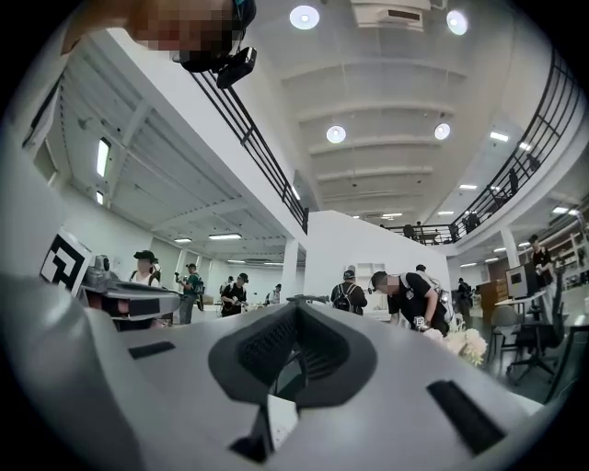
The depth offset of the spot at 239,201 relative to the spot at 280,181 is -83 centimetres.
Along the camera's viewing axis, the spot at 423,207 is 668 centimetres out.
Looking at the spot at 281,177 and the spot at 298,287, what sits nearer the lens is the spot at 281,177.
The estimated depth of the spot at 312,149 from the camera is 524 centimetres.
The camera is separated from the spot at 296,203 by 418 centimetres.
